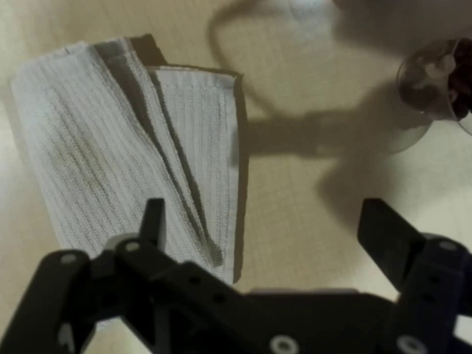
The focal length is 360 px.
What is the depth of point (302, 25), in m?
0.27
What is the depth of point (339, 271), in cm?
32.5
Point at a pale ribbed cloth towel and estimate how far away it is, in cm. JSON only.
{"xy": [128, 124], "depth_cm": 22.8}
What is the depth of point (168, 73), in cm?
24.6
